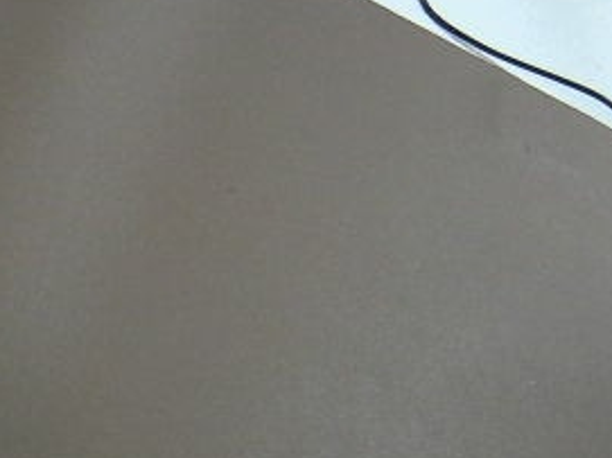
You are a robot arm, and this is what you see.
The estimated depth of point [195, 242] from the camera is 306 millimetres.
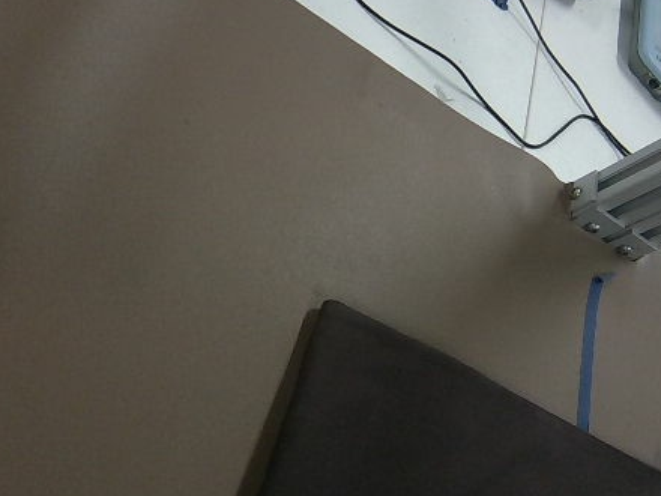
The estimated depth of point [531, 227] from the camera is 446 millimetres.
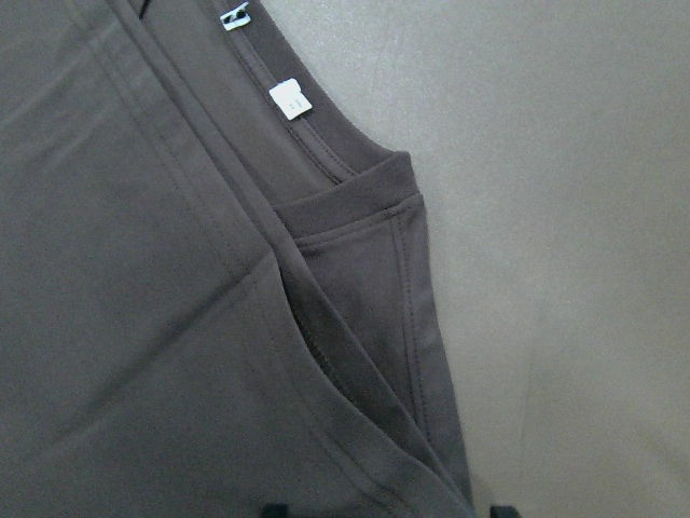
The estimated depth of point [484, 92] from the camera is 209 millimetres.
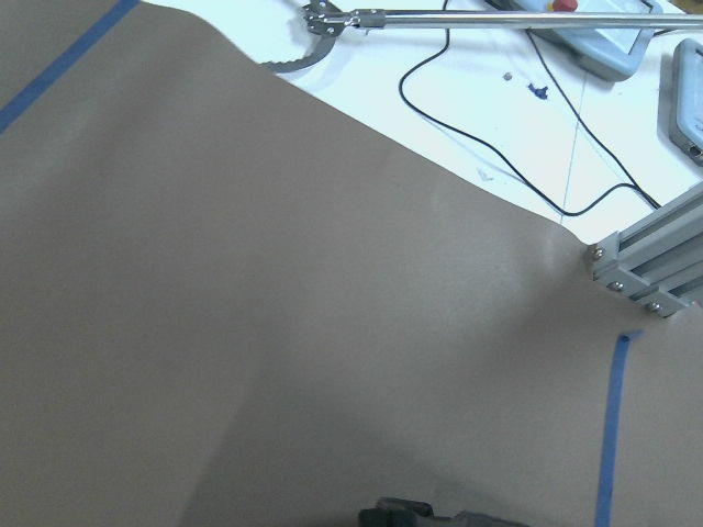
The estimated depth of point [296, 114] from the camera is 342 millimetres.
